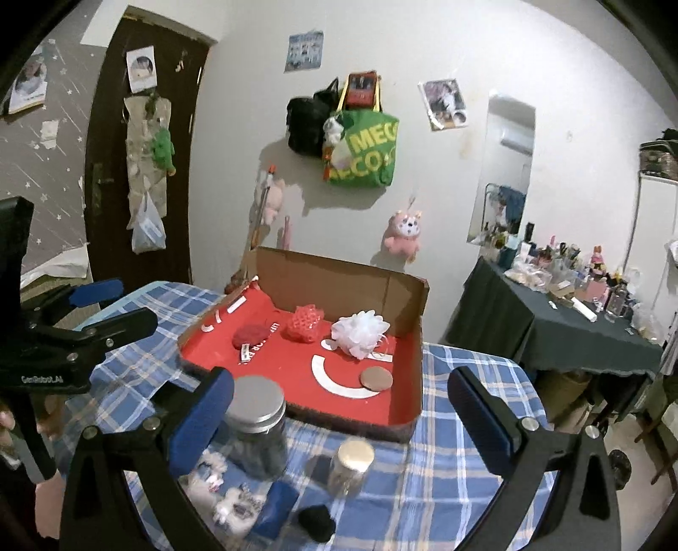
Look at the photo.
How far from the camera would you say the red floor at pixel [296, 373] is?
That's 0.399 meters.
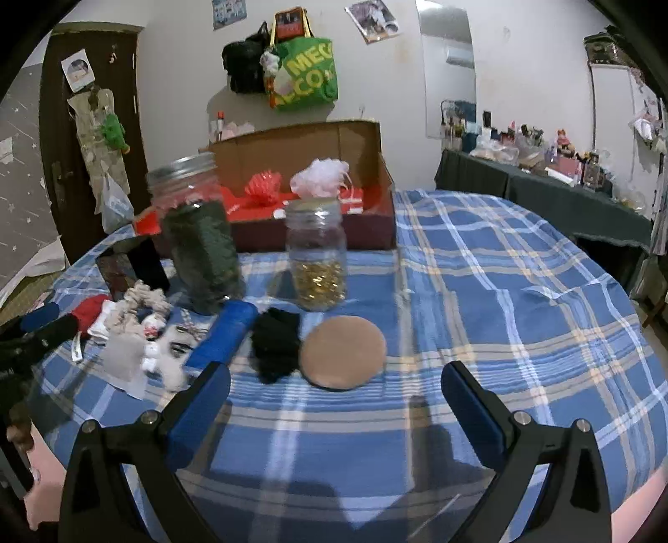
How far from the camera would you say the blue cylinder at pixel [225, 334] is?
That's 0.157 meters.
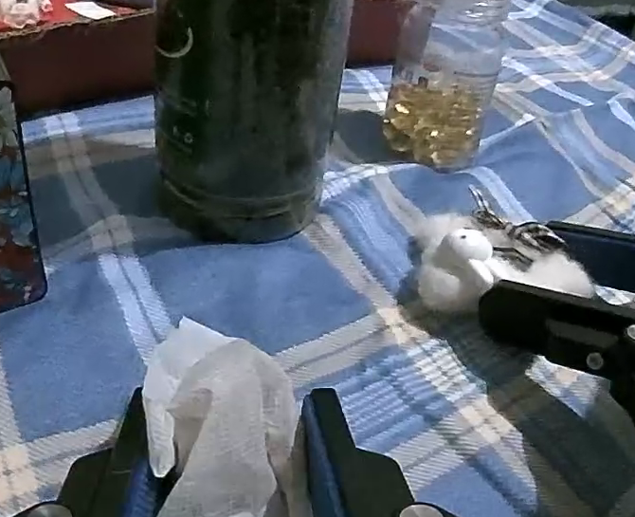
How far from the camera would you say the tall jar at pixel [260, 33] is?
That's 0.141 meters.
